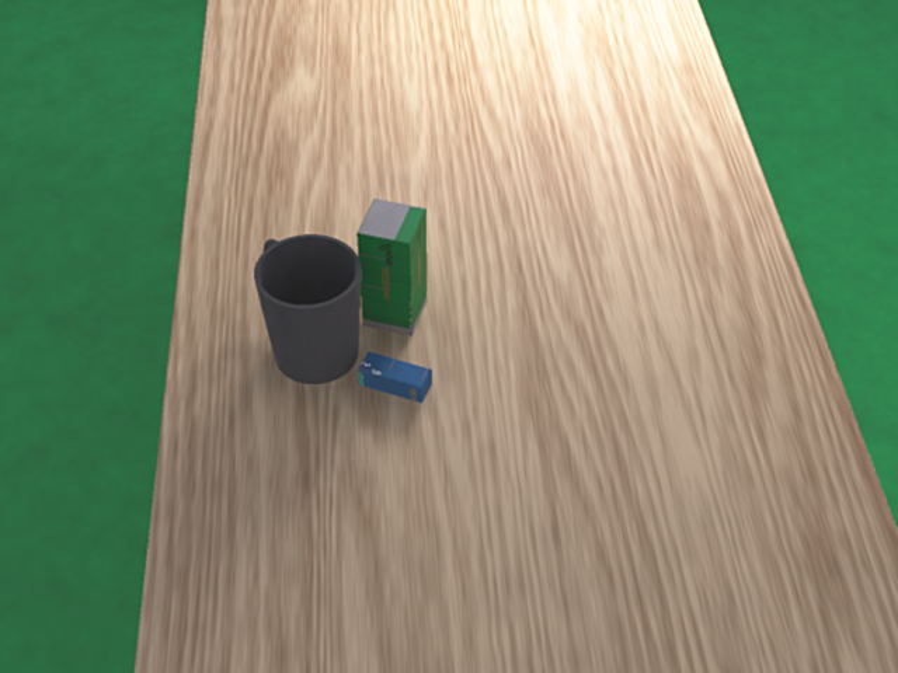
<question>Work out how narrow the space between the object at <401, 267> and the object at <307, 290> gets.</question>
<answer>0.3 inches</answer>
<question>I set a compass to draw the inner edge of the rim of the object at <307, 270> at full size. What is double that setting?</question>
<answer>3.1 inches</answer>
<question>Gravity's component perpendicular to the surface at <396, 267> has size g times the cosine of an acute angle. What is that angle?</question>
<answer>90 deg</answer>
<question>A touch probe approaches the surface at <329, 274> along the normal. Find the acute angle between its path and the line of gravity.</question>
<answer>86 deg</answer>
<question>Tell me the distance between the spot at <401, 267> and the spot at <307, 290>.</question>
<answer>3.7 inches</answer>
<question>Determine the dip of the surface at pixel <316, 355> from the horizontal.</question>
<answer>86 deg</answer>
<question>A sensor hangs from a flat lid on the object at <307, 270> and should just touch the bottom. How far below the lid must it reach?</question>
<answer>3.6 inches</answer>
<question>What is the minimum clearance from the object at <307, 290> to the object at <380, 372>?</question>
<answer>0.4 inches</answer>
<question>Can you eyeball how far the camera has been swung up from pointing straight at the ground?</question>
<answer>43 deg</answer>
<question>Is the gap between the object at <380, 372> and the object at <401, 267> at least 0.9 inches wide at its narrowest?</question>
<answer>yes</answer>
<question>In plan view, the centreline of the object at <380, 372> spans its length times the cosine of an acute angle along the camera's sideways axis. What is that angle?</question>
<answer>21 deg</answer>
